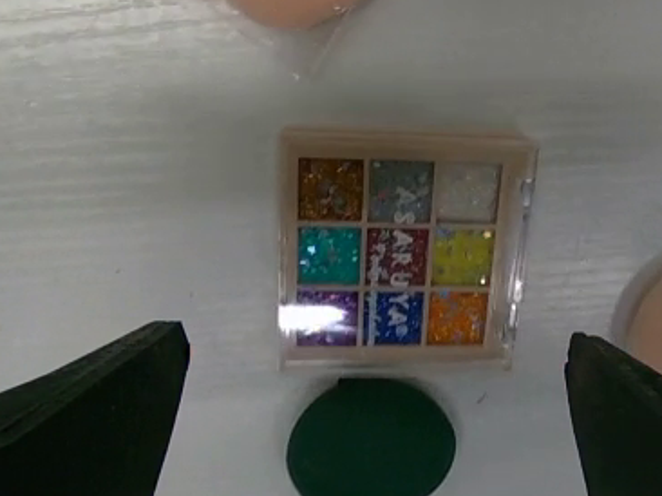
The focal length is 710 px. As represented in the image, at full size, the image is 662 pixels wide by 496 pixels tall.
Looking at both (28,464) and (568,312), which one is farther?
(568,312)

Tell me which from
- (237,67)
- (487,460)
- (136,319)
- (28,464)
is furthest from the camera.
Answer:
(487,460)

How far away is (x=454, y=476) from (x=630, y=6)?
0.510 ft

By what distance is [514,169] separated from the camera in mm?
198

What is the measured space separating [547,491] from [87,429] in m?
0.18

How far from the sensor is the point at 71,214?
7.90 inches

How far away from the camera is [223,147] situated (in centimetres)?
19.6

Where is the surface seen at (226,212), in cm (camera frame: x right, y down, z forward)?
(-2.8, -1.0, 20.2)

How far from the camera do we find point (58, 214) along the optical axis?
201mm

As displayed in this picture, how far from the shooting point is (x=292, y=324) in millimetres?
211

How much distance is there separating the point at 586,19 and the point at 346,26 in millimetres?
65

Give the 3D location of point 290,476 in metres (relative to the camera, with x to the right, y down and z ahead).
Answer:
(-0.013, 0.073, 0.226)

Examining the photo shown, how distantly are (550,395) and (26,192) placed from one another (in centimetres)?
16.7

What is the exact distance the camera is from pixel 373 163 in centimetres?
19.5

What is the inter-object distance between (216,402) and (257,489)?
3.5cm

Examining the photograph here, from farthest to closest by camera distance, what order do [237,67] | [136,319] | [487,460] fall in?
[487,460]
[136,319]
[237,67]

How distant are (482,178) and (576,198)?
30 millimetres

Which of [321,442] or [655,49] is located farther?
[321,442]

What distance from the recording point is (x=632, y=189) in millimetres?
203

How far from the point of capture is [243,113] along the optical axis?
0.19 metres

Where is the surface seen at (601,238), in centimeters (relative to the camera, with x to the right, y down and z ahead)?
(8.1, -0.3, 20.7)

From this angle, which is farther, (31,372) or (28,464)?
(31,372)

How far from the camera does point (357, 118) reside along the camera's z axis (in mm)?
194
